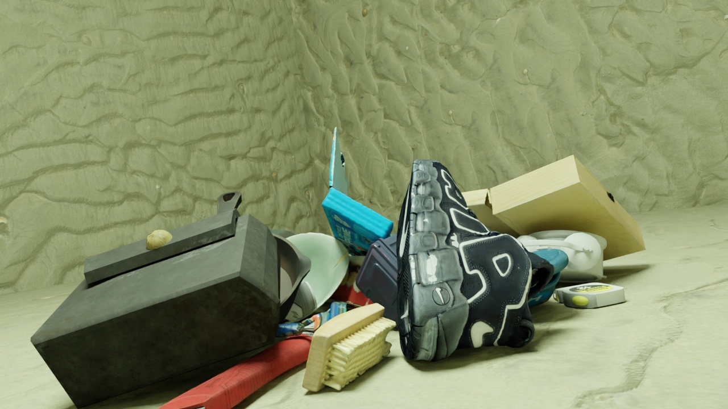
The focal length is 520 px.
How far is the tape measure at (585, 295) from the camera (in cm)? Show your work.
Edge pixels: (555, 300), (624, 291)
True size across the line of sight ≈ 8.2 cm
Apparent size = √((624 − 555)² + (300 − 291)²) = 70 px
Depth = focal length × true size ÷ apparent size = 520 × 8.2 ÷ 70 = 60.9 cm
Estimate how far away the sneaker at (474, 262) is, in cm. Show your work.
Edge pixels: (431, 160), (431, 361)
True size across the line of sight ≈ 20.4 cm
Apparent size = 361 − 160 = 201 px
Depth = focal length × true size ÷ apparent size = 520 × 20.4 ÷ 201 = 52.8 cm
